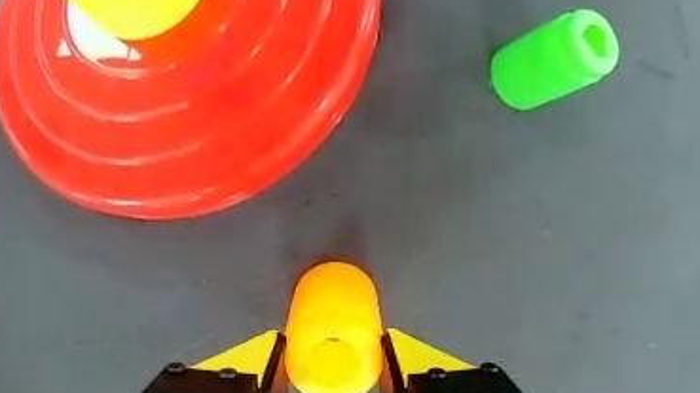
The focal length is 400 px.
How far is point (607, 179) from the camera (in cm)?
16.3
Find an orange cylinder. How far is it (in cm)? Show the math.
Position in the image: (334, 325)
Edges: (285, 332), (382, 332)
Size in pixels = 382 - 285 = 97 px
True size: about 2.6 cm
Distance from the camera = focal length * true size / size in pixels = 400 * 2.6 / 97 = 10.7 cm
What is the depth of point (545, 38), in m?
0.11
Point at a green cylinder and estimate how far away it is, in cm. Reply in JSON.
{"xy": [570, 52], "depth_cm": 10.6}
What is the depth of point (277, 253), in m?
0.15
